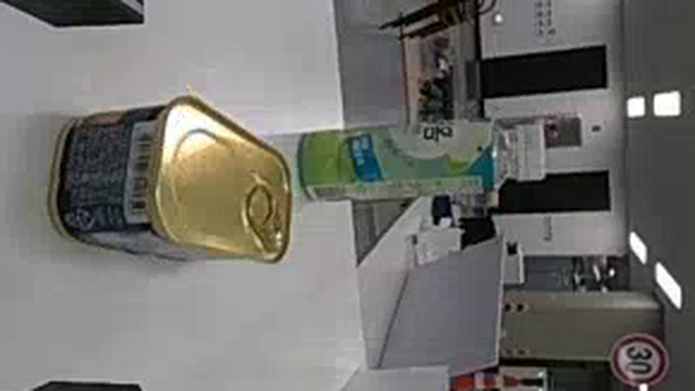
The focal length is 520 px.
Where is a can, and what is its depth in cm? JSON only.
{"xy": [171, 188], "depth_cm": 18.5}
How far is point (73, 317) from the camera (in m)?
0.199
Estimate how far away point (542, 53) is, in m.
10.587
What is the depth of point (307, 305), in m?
0.407
